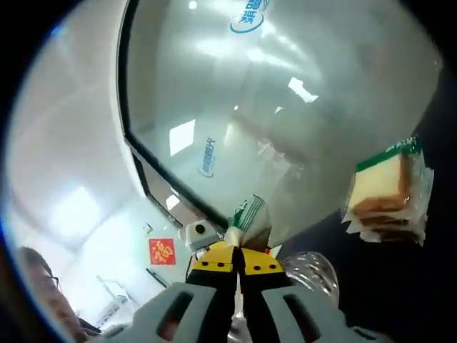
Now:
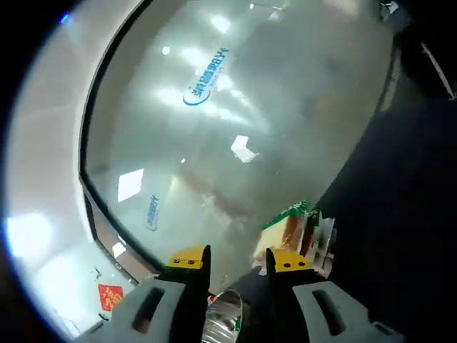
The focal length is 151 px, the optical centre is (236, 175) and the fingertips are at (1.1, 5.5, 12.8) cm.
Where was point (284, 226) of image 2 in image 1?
[397, 167]
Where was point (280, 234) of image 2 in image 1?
[392, 178]
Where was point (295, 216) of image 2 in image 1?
[407, 156]
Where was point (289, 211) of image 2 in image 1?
[398, 148]
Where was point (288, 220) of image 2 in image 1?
[400, 159]
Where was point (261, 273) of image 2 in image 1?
[349, 230]
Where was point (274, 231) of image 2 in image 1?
[378, 175]
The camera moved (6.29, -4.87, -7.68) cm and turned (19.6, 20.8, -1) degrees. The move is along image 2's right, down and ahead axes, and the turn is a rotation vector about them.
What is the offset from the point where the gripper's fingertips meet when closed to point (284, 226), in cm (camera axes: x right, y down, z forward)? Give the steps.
In image 1: (397, 167)
Lens distortion: too large to triangulate
Depth ≈ 23.2 cm
Right of the camera ≈ 7.9 cm
Down from the camera ≈ 8.4 cm
Offset = (right, down, depth) − fingertips = (7.9, 8.4, 23.2) − (1.1, 5.5, 12.8) = (6.8, 2.9, 10.4) cm
Would the fingertips close on that exact spot? no
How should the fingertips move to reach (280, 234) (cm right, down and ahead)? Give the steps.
In image 1: (392, 178)
Lens distortion: too large to triangulate
Depth ≈ 22.7 cm
Right of the camera ≈ 7.2 cm
Down from the camera ≈ 9.8 cm
Offset = (right, down, depth) − fingertips = (7.2, 9.8, 22.7) − (1.1, 5.5, 12.8) = (6.1, 4.3, 9.9) cm
Would the fingertips close on that exact spot? no
